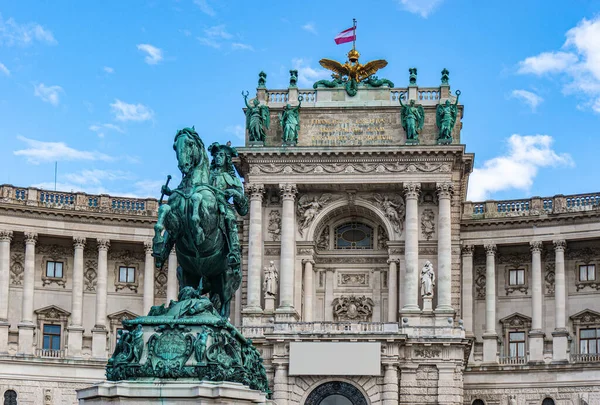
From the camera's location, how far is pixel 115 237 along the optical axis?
66812mm

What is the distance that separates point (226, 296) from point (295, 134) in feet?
135

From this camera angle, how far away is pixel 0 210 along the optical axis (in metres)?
64.6

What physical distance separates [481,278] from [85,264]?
21787 mm

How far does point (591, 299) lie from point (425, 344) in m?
11.9

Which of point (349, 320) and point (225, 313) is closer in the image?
point (225, 313)

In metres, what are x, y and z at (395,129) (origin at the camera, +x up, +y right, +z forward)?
(3.80, 4.97, 64.12)

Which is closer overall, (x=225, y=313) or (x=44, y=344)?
(x=225, y=313)

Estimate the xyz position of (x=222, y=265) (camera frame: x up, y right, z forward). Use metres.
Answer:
(-1.14, -1.41, 22.39)

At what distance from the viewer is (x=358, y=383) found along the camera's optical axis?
189 feet

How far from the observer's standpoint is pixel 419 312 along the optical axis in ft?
199

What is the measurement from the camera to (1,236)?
6438cm

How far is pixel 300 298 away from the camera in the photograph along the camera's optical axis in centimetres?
6388

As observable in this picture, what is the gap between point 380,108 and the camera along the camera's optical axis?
64.5 m

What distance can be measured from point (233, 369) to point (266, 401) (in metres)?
1.17

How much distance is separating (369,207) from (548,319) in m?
11.7

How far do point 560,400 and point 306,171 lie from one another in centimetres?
1760

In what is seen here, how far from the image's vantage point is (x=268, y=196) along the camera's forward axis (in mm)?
64375

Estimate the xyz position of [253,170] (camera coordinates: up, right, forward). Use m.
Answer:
(1.64, -2.39, 63.38)

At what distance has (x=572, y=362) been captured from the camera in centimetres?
6366

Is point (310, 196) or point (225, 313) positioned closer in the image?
point (225, 313)
